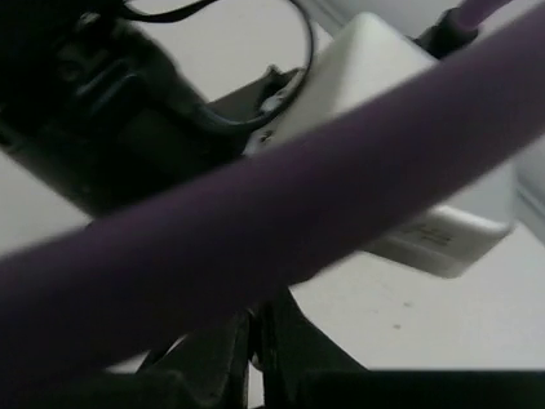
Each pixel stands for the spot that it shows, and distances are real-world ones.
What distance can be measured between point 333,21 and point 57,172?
677mm

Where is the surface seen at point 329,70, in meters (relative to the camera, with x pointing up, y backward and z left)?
(0.034, -0.128, -0.014)

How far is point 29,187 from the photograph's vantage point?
0.543 metres

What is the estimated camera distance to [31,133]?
14.0 centimetres

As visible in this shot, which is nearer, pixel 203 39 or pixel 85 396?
pixel 85 396

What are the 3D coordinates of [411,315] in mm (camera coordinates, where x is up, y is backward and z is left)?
(-111, -509, -139)

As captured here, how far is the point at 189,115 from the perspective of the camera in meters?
0.157

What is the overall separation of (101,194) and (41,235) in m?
0.408

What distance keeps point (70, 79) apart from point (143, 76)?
0.068 feet

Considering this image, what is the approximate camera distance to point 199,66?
65.6 centimetres

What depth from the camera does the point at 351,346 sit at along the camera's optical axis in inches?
19.20

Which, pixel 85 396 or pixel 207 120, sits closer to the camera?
pixel 85 396

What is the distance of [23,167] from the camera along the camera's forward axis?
150 mm

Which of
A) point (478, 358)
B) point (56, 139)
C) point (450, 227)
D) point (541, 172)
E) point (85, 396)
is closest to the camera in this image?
point (85, 396)

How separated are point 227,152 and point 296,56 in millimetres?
554

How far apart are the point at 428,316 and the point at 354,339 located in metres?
0.081

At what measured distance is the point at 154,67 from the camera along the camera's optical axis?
0.150 meters

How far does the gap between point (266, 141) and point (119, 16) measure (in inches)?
2.16

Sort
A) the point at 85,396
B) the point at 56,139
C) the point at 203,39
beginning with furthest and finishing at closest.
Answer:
the point at 203,39
the point at 56,139
the point at 85,396

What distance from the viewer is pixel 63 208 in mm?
534

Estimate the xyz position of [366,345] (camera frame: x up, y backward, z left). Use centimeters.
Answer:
(-13.6, -48.9, -9.0)

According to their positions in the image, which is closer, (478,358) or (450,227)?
(450,227)

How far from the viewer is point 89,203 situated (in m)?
0.157
